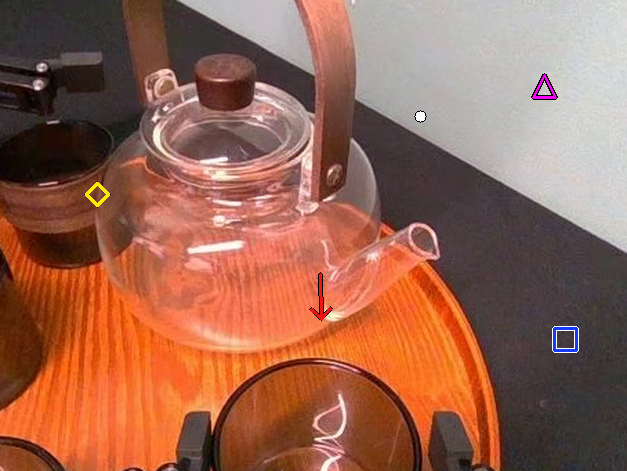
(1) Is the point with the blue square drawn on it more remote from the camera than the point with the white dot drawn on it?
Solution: No
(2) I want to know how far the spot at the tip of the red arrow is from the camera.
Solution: 25.0 cm
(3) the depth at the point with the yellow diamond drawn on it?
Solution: 26.6 cm
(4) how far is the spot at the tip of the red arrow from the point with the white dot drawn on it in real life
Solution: 25.2 cm
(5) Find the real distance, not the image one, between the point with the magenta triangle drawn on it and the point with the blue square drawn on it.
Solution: 16.4 cm
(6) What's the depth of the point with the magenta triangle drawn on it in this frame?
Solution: 35.2 cm
